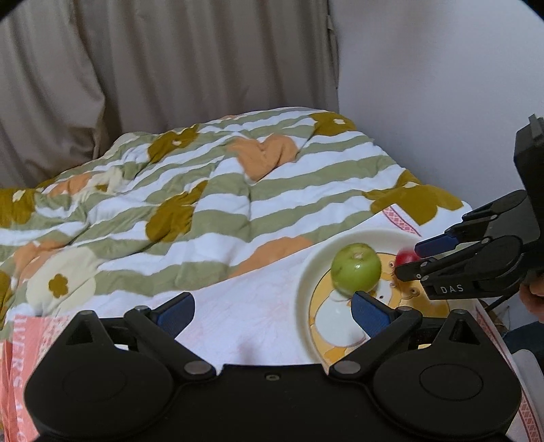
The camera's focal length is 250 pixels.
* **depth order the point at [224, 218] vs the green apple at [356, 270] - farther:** the point at [224, 218]
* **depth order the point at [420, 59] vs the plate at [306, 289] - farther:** the point at [420, 59]
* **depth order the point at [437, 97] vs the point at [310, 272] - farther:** the point at [437, 97]
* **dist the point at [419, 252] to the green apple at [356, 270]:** 81 mm
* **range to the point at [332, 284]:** 266 mm
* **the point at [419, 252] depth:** 240 mm
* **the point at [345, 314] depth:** 245 mm
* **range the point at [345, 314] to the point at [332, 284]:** 37 mm
